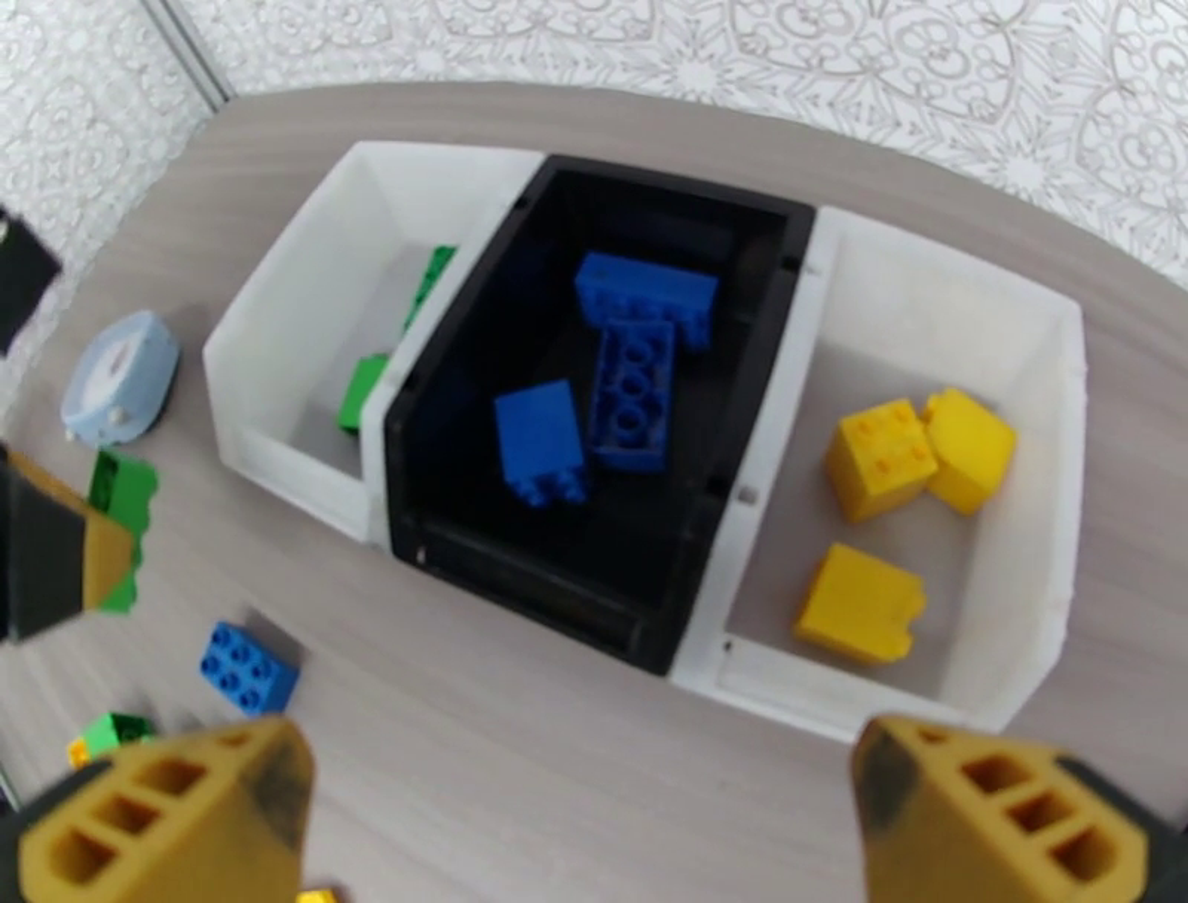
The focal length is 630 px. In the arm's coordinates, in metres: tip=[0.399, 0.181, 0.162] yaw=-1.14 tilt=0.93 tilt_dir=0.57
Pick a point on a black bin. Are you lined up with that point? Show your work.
Black bin: at (554, 581)
Going straight down, the gripper lands at: (668, 743)
Gap right in the picture ≈ -0.034 m
Gap up in the picture ≈ 0.057 m
Picture right, in the arm's axes = (cos(yaw), sin(yaw)) = (cos(-1.14), sin(-1.14)) = (0.418, -0.909)
Picture up, in the arm's axes = (-sin(yaw), cos(yaw)) = (0.909, 0.418)
Move = gap right × picture right + gap up × picture up = -0.034 × (0.418, -0.909) + 0.057 × (0.909, 0.418) = (0.038, 0.055) m
New position = tip + move = (0.399, 0.181) + (0.038, 0.055) = (0.437, 0.236) m
Distance to move = √(0.038² + 0.055²) = 0.067 m
Lined up (within 0.02 m)? 0.067 ≥ 0.02, so no
